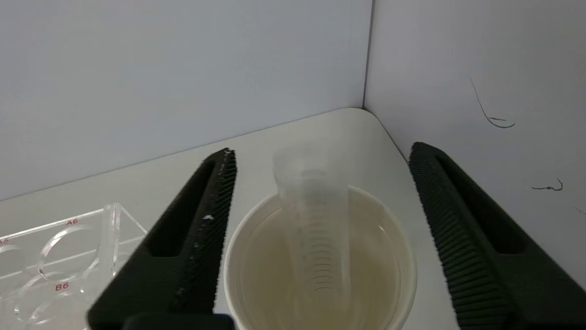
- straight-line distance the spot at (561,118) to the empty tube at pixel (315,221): 108mm
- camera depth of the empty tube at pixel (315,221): 158mm
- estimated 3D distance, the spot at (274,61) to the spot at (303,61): 24mm
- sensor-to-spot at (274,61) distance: 258mm
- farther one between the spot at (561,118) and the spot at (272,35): the spot at (272,35)
